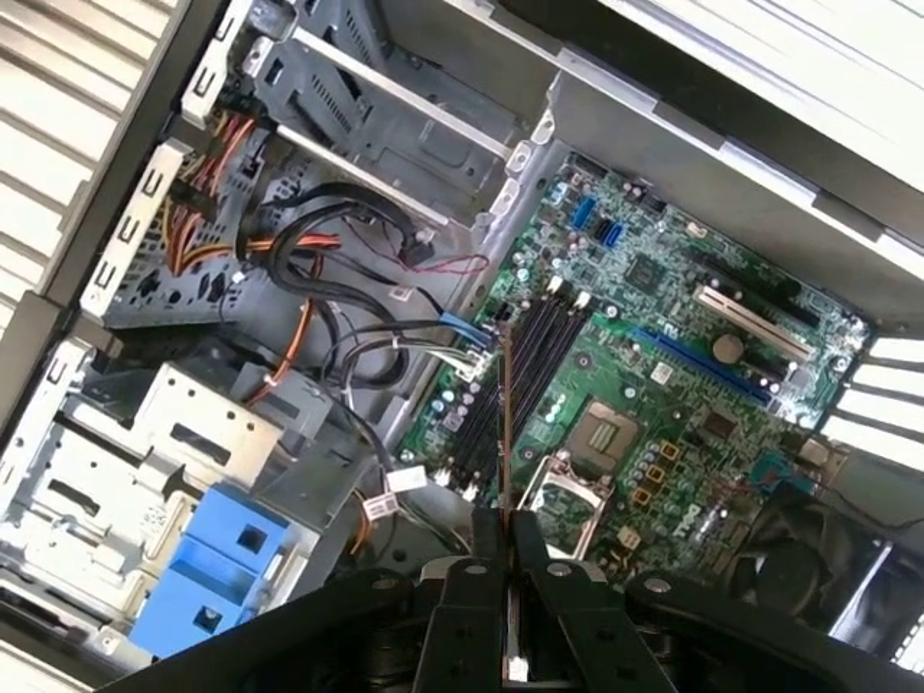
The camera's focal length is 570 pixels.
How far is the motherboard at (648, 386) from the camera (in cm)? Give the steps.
Real size ≈ 24.3 cm
Opposite edges: (554, 546), (735, 242)
Size in pixels = √((735 − 554)² + (546 − 242)²) = 354 px
Distance = focal length × real size / size in pixels = 570 × 24.3 / 354 = 39.1 cm
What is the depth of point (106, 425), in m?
0.253
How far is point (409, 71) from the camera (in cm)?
38.3
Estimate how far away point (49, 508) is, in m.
0.257
